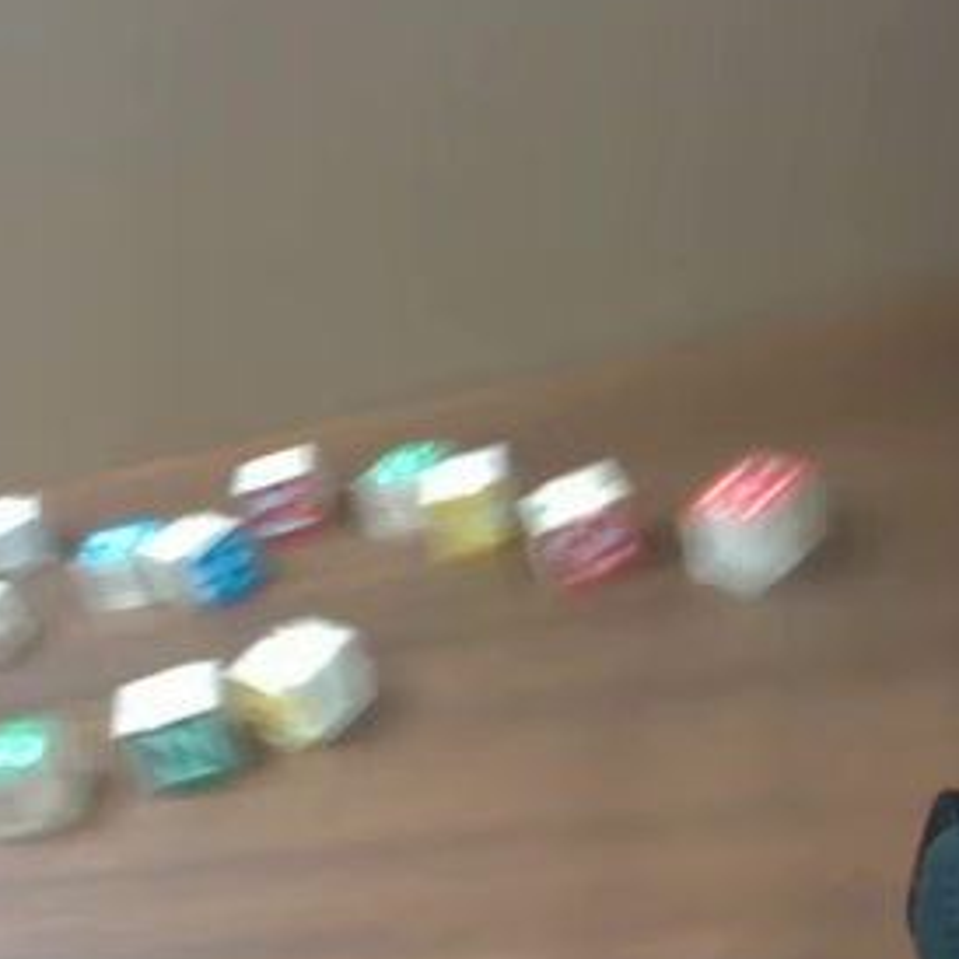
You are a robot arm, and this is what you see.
is the small pale cube at (754,519) over 0.07 m wide
no
What is the distance between the camera and the small pale cube at (754,519) (m)? No need to be exact.
0.39 m
Determine the length of the small pale cube at (754,519). Measure in m. No need to be exact.
0.06 m
